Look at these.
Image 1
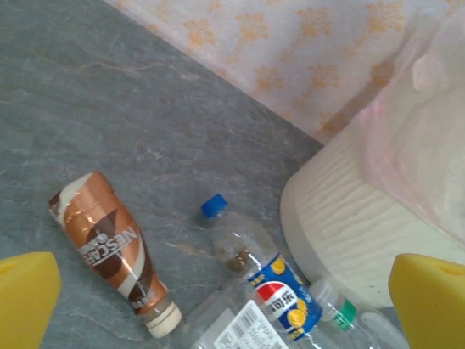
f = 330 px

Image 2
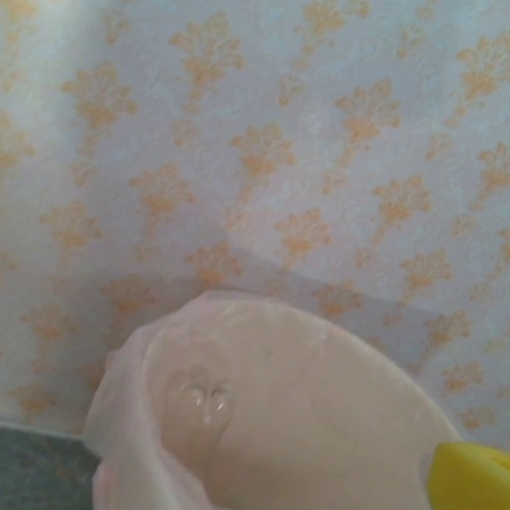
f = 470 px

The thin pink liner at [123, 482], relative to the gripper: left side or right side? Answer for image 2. left
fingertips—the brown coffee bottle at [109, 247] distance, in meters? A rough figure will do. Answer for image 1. 0.23 meters
